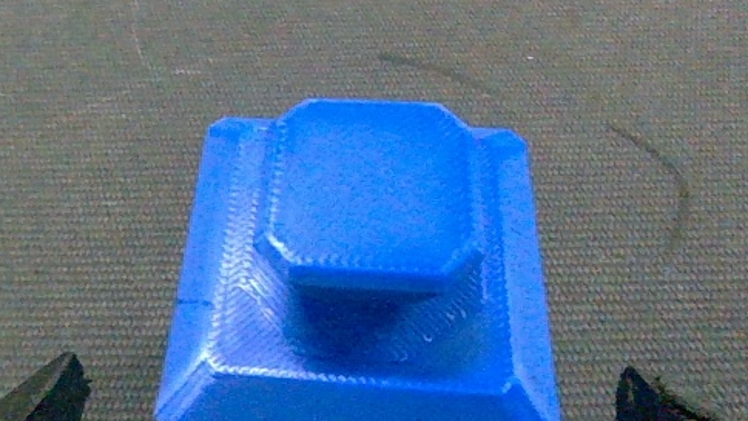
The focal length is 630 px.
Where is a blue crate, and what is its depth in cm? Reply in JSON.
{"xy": [358, 360], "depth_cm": 7.0}
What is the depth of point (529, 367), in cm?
7.1
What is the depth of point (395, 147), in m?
0.072
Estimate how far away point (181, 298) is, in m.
0.079
